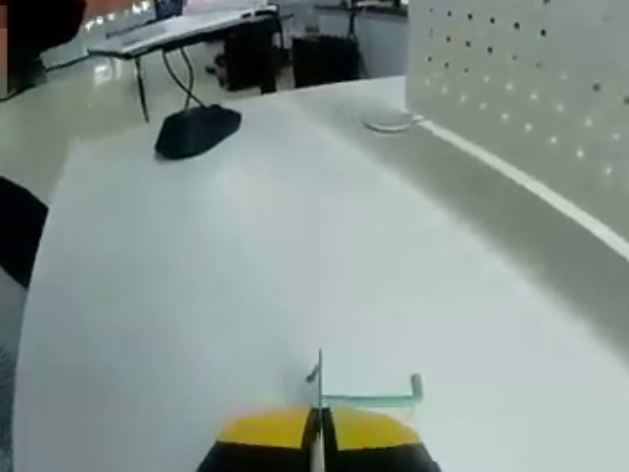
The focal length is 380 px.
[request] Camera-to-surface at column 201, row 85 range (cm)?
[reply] 352.0 centimetres from the camera.
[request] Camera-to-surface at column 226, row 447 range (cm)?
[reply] 7.6 centimetres from the camera.
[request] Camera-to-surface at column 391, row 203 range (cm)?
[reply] 26.7 centimetres from the camera.
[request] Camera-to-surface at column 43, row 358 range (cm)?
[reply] 16.0 centimetres from the camera.
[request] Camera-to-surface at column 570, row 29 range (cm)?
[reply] 18.7 centimetres from the camera.
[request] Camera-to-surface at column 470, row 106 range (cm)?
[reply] 30.8 centimetres from the camera.
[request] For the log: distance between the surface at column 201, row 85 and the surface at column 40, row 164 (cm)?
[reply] Roughly 180.5 centimetres.
